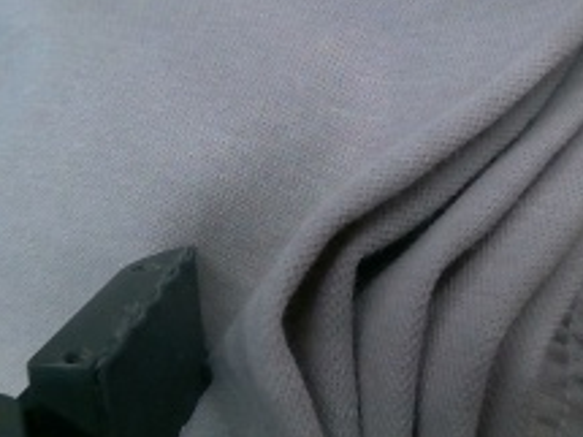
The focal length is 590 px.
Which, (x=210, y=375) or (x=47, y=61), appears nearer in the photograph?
(x=210, y=375)

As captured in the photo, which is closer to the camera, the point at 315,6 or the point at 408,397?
the point at 408,397

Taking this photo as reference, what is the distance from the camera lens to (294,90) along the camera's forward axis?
102mm

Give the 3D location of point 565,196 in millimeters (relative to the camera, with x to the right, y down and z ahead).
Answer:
(37, -3, 77)

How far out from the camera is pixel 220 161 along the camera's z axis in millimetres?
103

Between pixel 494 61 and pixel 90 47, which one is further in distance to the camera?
pixel 90 47

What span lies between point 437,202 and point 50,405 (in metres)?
0.054

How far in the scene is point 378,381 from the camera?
77mm

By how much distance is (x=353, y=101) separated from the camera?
98 mm

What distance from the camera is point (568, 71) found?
81 millimetres

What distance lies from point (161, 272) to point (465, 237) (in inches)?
1.72

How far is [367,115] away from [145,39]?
0.050m

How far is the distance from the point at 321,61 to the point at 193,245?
38mm

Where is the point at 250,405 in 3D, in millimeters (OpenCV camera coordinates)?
(-6, 27, 85)

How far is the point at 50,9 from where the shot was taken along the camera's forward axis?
0.442 ft

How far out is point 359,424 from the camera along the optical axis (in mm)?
78

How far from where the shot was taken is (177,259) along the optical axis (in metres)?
0.093

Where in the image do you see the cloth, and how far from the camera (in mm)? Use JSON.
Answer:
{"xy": [256, 101], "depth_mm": 104}
